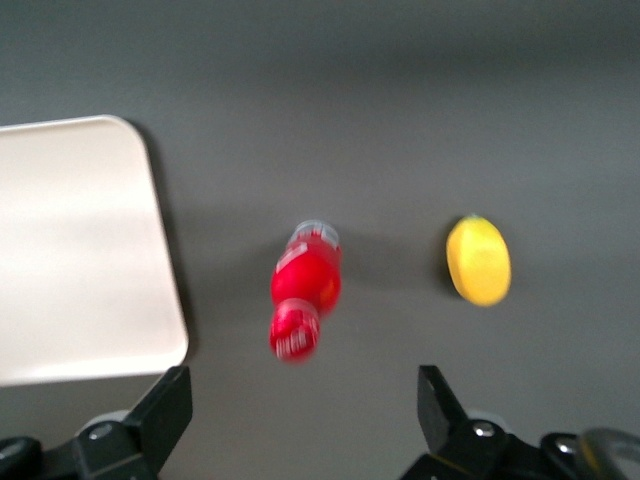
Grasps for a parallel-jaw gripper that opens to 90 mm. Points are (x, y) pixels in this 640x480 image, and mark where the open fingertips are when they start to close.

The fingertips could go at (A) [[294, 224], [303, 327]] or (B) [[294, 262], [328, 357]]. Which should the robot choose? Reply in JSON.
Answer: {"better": "B", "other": "finger_hits_object"}

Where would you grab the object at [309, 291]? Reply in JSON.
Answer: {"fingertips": [[258, 295], [339, 307]]}

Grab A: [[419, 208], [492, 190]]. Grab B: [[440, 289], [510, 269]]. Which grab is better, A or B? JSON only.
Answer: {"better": "B", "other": "misses"}

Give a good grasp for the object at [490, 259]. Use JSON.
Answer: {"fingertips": [[425, 266], [519, 249]]}

